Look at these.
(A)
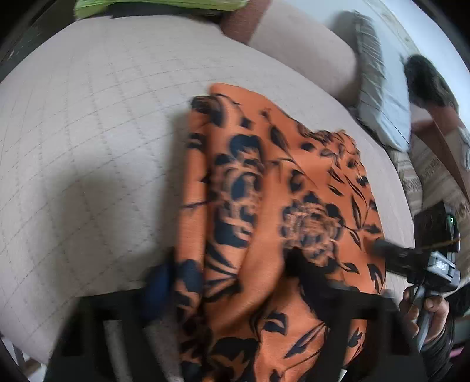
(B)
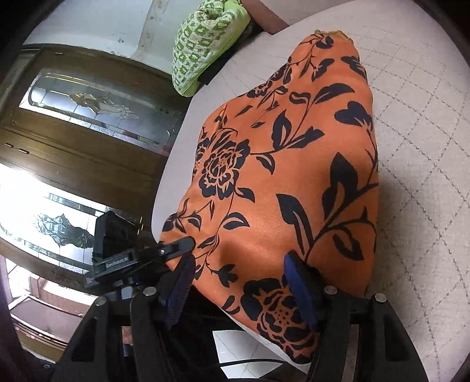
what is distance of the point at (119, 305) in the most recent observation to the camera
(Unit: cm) ~6.5 centimetres
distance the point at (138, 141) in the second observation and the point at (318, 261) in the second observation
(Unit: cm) ~114.7 centimetres
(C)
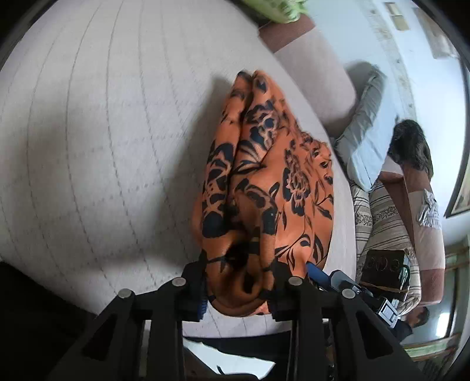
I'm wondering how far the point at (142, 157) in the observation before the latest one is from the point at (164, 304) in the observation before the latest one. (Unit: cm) ~112.1 centimetres
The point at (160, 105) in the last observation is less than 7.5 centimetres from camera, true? no
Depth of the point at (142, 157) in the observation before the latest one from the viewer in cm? ~97.3 centimetres
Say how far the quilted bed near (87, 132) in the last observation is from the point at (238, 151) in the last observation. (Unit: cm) ~11.7 centimetres
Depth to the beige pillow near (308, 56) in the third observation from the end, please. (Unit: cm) ~39.2 centimetres
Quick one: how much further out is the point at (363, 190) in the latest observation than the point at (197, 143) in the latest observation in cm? ~59.6 centimetres
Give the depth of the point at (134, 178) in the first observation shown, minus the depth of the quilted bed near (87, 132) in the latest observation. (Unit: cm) 5.1 centimetres
